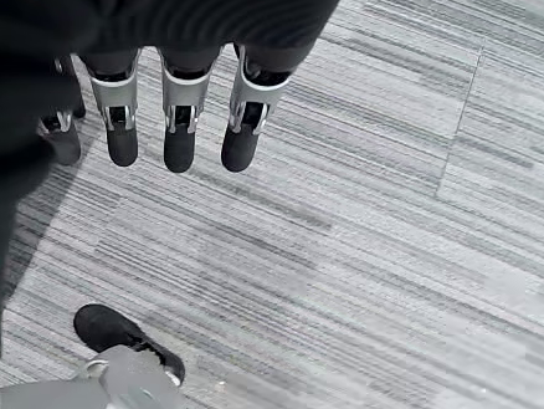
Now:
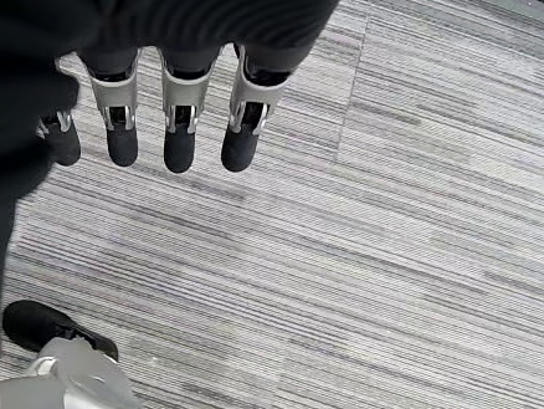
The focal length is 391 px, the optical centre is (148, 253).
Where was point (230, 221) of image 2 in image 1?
[314, 249]
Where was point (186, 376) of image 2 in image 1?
[254, 406]
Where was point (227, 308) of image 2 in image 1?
[304, 341]
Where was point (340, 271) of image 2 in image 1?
[433, 317]
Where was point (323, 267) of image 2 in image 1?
[413, 311]
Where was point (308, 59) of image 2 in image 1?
[410, 86]
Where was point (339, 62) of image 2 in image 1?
[447, 94]
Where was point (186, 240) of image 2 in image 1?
[265, 264]
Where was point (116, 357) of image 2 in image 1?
[182, 375]
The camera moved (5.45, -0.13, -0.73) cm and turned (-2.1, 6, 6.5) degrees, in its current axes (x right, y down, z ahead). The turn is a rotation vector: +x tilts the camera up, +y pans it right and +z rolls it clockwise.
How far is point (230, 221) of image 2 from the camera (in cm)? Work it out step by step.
Same point in image 1: (314, 249)
Lens distortion: small
Corrected for the turn = (314, 249) rotated by (2.1, -6, -6.5) degrees = (266, 219)
Disparity in x = 266 - 230 = 36 px
Pixels from centre = 266 - 148 = 118 px
Depth = (focal length × move right - pixels from centre × move ahead) / disparity = (391 × 5.45 - 118 × (-0.73)) / 36 = (2130.95 - (-86.14)) / 36 = 2217.09 / 36 = 61.6 cm
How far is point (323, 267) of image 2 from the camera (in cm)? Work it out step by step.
Same point in image 1: (413, 311)
Lens distortion: small
Corrected for the turn = (413, 311) rotated by (2.1, -6, -6.5) degrees = (360, 267)
Disparity in x = 360 - 323 = 37 px
Pixels from centre = 360 - 148 = 212 px
Depth = (focal length × move right - pixels from centre × move ahead) / disparity = (391 × 5.45 - 212 × (-0.73)) / 37 = (2130.95 - (-154.76)) / 37 = 2285.71 / 37 = 61.8 cm
